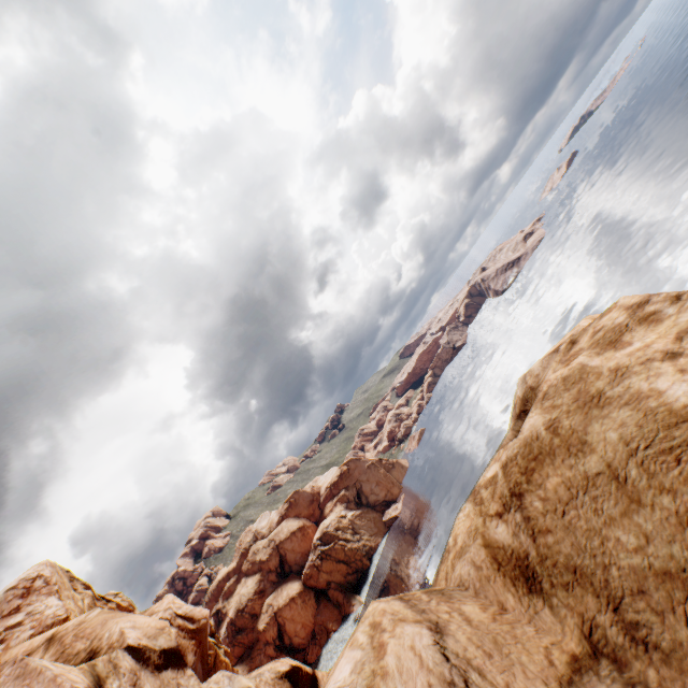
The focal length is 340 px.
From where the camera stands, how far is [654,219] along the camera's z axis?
66.4m

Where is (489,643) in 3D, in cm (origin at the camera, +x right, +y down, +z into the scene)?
(108, 222, 255)

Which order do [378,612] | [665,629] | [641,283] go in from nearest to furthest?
[665,629], [378,612], [641,283]

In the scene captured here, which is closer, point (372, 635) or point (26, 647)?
point (372, 635)

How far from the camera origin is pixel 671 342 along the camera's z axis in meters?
2.47

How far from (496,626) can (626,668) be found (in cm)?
91

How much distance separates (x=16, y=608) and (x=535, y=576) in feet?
135

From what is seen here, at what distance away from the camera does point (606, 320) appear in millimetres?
3438

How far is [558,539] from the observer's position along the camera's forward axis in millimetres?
2881

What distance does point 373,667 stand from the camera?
2604 mm

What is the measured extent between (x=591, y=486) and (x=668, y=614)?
91 cm

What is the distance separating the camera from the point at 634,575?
2178 millimetres

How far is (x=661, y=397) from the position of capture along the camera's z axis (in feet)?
7.65

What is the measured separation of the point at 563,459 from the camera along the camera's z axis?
310 centimetres

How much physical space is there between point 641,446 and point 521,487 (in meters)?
1.40

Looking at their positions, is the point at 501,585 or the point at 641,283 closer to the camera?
the point at 501,585

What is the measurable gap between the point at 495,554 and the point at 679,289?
211 ft

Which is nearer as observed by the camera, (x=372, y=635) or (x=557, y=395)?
(x=372, y=635)

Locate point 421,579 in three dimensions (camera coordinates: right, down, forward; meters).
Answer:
(14.50, 43.90, 64.00)

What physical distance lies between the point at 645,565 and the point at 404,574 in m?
84.4

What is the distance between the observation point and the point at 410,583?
6738 centimetres

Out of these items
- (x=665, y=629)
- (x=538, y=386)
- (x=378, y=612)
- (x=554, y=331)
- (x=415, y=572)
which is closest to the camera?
(x=665, y=629)

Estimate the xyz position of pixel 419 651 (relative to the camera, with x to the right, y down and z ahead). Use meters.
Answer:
(0.55, 2.25, 2.52)
